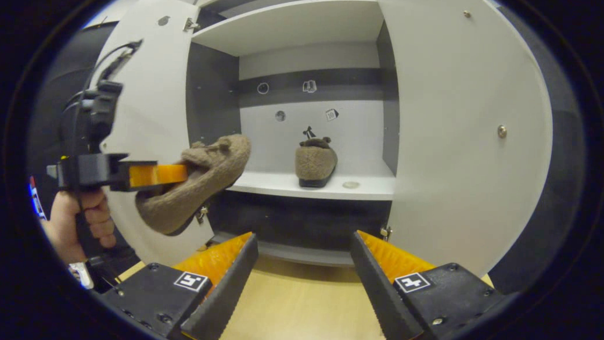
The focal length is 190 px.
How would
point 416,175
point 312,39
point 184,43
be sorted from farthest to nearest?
point 312,39 → point 184,43 → point 416,175

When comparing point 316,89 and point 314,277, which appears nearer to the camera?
point 314,277

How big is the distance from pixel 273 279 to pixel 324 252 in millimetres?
175

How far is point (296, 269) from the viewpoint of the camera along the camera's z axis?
0.454 m

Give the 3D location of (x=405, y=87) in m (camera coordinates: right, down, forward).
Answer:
(0.155, -0.139, 0.222)

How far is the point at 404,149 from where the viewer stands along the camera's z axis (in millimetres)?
254

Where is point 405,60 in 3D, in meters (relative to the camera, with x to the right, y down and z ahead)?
(0.155, -0.184, 0.200)

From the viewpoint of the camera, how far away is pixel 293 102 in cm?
58.4

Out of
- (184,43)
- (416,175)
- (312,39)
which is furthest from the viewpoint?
(312,39)

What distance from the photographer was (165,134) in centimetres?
32.2

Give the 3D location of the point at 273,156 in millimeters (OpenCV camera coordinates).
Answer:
(-105, -55, 672)

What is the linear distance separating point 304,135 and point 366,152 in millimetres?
213

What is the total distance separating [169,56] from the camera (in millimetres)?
267

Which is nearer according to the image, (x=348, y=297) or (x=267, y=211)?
(x=348, y=297)

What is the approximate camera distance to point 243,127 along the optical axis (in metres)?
0.667

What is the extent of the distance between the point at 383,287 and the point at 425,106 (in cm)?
22.3

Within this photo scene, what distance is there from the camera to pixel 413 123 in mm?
220

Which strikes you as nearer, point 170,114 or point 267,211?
point 170,114

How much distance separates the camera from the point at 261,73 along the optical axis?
57.8 cm

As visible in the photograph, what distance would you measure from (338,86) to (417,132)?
0.399 metres

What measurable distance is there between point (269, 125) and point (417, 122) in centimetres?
51.6

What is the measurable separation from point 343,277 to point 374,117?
0.535 metres

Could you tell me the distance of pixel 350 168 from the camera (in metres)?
0.484
